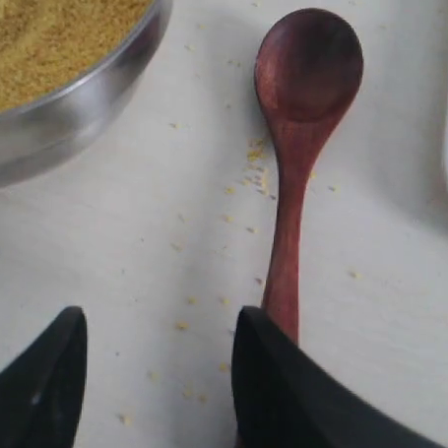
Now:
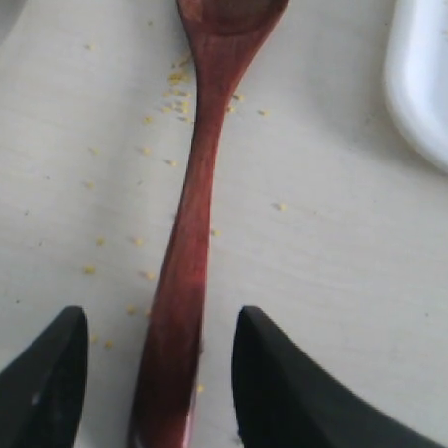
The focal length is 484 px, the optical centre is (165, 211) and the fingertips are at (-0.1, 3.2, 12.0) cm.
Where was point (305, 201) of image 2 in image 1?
[377, 271]
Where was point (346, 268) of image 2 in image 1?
[418, 335]
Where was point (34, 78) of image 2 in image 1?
[129, 151]
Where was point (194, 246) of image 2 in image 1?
[287, 309]
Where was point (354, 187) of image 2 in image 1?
[421, 261]
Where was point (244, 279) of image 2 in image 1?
[327, 341]
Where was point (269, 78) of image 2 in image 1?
[337, 158]
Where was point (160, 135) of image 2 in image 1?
[241, 205]
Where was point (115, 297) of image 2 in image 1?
[207, 354]
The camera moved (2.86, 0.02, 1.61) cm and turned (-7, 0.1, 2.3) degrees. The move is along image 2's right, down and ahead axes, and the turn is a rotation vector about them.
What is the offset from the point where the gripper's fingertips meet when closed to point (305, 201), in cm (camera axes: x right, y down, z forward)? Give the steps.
Same point in image 1: (377, 271)
Lens distortion: small
Without the rotation = (377, 271) rotated by (7, -0.1, -2.3) degrees = (376, 203)
Disparity in x = 376 - 305 = 71 px
Pixels from centre = 376 - 165 = 211 px
Depth = (focal length * move right - pixels from centre * move ahead) / disparity = (484 * 2.86 - 211 * 1.61) / 71 = (1384.24 - 339.71) / 71 = 1044.53 / 71 = 14.7 cm
Right of the camera = (x - centre x) * depth / focal length = (305 - 165) * 14.7 / 484 = 4.3 cm
Down from the camera = (y - centre y) * depth / focal length = (201 - 211) * 14.7 / 484 = -0.3 cm
Offset = (right, down, depth) - fingertips = (4.3, -0.3, 14.7) - (-0.1, 3.2, 12.0) = (4.4, -3.5, 2.7) cm
Between the fingers? no
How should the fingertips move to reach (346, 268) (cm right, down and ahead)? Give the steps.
Same point in image 1: (418, 335)
Lens distortion: small
Without the rotation = (418, 335) rotated by (7, -0.1, -2.3) degrees = (415, 264)
Disparity in x = 415 - 346 = 69 px
Pixels from centre = 415 - 165 = 250 px
Depth = (focal length * move right - pixels from centre * move ahead) / disparity = (484 * 2.86 - 250 * 1.61) / 69 = (1384.24 - 402.5) / 69 = 981.74 / 69 = 14.2 cm
Right of the camera = (x - centre x) * depth / focal length = (346 - 165) * 14.2 / 484 = 5.3 cm
Down from the camera = (y - centre y) * depth / focal length = (268 - 211) * 14.2 / 484 = 1.7 cm
Offset = (right, down, depth) - fingertips = (5.3, 1.7, 14.2) - (-0.1, 3.2, 12.0) = (5.4, -1.5, 2.2) cm
Between the fingers? no
